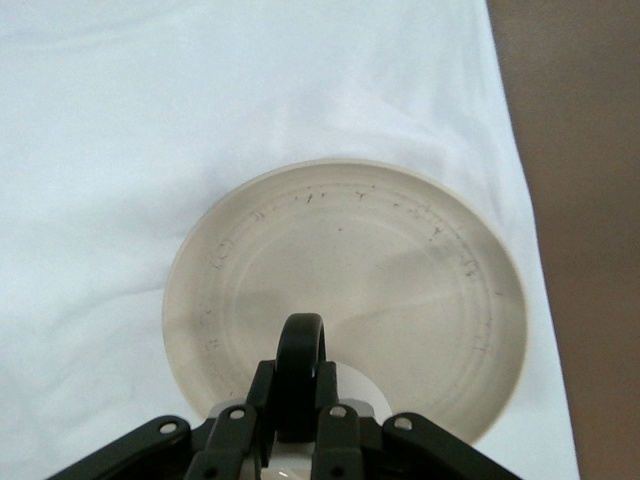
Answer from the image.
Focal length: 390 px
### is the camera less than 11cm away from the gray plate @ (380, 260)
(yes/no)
No.

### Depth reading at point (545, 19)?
20.8cm.

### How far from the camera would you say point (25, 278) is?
27.9cm.

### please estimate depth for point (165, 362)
28.6cm.

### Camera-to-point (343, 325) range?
26.3cm.

